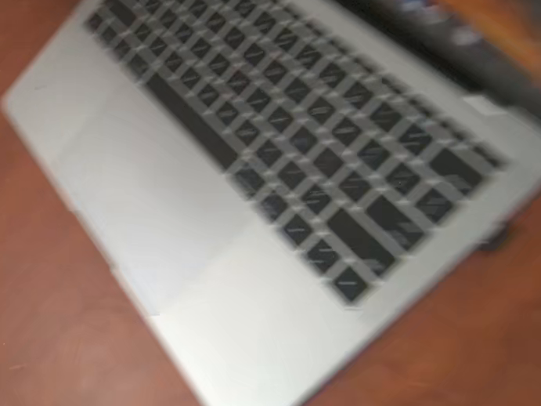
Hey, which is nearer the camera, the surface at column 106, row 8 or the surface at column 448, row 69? the surface at column 448, row 69
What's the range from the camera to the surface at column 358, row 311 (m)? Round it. approximately 0.31 m
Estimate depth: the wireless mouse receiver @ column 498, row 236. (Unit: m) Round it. approximately 0.31 m
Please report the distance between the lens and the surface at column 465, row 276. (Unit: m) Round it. approximately 0.31 m
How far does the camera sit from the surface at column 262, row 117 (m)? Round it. approximately 0.34 m
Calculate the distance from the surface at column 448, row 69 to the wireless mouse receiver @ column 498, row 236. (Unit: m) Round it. approximately 0.08 m
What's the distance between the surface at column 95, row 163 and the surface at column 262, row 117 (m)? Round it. approximately 0.12 m
